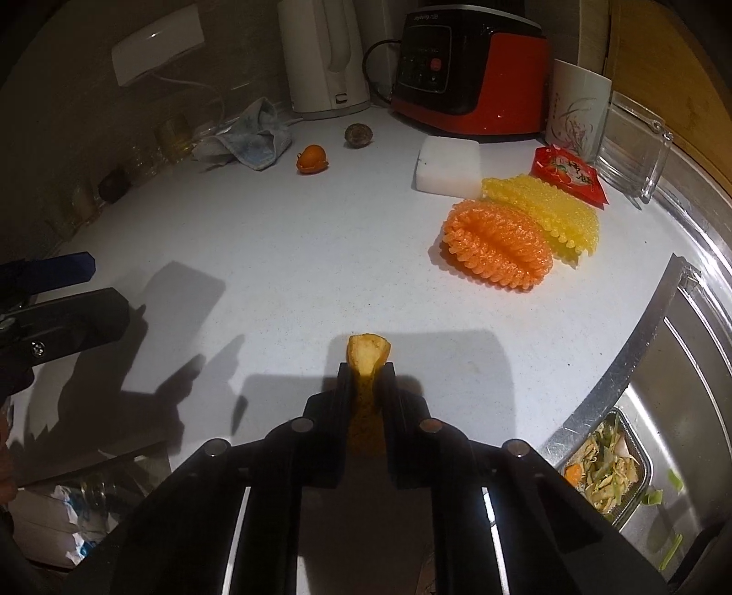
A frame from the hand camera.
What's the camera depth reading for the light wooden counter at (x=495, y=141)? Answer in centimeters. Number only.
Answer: Not in the image
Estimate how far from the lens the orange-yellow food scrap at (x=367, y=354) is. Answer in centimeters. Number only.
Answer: 12.6
